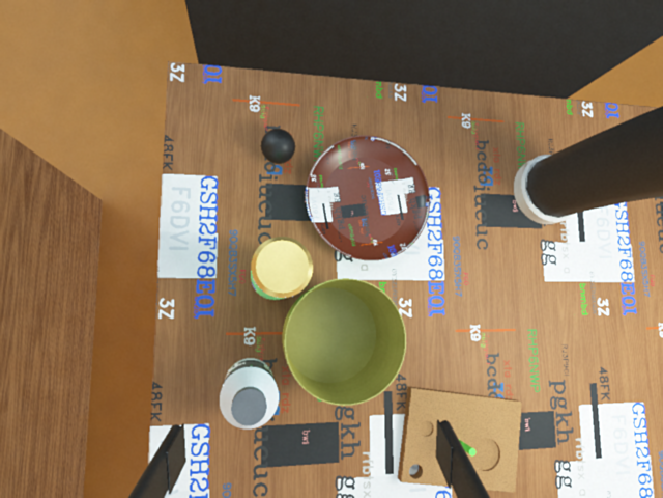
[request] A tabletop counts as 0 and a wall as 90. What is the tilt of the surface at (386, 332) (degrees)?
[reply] 86°
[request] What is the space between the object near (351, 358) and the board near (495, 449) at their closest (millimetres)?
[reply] 56 millimeters
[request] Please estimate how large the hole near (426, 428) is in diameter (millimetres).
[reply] 17 millimeters
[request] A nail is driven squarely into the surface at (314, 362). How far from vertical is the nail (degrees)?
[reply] 0°
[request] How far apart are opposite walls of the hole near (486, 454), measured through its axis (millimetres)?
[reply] 37 millimeters
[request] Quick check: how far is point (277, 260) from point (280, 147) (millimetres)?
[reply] 166 millimeters
